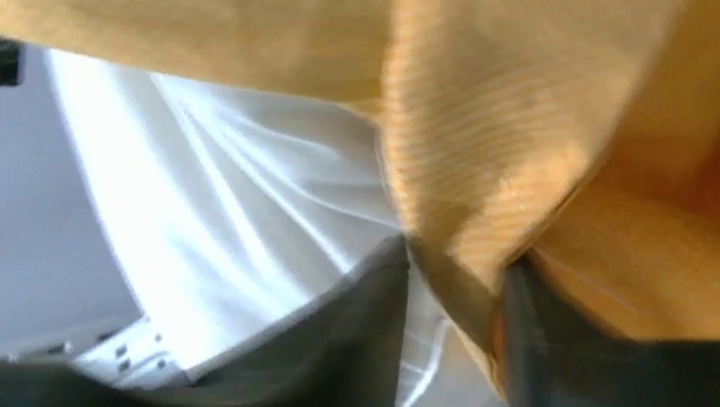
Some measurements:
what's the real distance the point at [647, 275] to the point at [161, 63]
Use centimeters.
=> Roughly 10.3 centimeters.
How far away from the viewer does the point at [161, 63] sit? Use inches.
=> It's about 5.0 inches away.
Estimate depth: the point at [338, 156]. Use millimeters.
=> The point at [338, 156] sits about 145 millimeters away.
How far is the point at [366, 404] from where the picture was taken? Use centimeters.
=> About 11.2 centimeters from the camera.
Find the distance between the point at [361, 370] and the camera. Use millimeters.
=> Maybe 107 millimeters.
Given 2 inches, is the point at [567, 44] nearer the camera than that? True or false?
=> False.
